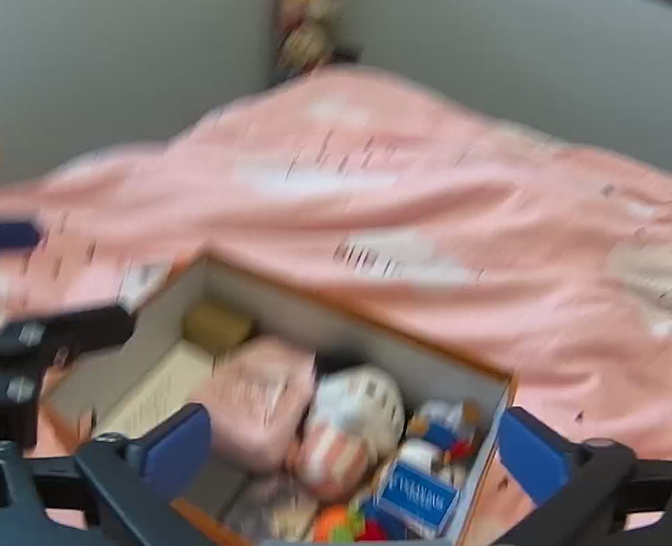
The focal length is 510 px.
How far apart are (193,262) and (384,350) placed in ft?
0.616

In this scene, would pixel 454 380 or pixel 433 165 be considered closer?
pixel 454 380

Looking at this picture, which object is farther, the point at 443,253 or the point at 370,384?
the point at 443,253

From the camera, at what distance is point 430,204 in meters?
0.684

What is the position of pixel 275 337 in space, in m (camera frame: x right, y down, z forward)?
(-0.055, 0.058, 0.459)

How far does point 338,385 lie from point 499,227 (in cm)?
34.1

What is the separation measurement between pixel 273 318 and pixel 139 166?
35.1 centimetres

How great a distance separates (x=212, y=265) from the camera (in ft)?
1.525

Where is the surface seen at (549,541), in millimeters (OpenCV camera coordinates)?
(28, 36, 57)

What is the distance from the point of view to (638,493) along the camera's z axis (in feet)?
0.238

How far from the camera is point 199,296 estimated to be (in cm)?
46.9

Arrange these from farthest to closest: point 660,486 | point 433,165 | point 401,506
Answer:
point 433,165 → point 401,506 → point 660,486

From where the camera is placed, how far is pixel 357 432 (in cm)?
37.1

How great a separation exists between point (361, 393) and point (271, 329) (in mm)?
115

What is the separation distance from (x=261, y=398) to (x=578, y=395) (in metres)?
0.283

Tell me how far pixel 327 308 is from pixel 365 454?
0.128 metres

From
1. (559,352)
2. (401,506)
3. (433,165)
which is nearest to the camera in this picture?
(401,506)

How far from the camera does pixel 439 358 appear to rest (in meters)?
0.403

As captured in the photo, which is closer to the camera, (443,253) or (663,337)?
(663,337)

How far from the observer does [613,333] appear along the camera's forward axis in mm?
461

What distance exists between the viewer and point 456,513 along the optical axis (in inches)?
12.93

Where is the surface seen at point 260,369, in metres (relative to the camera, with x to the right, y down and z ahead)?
(-0.063, 0.079, 0.412)

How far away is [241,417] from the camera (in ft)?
1.213
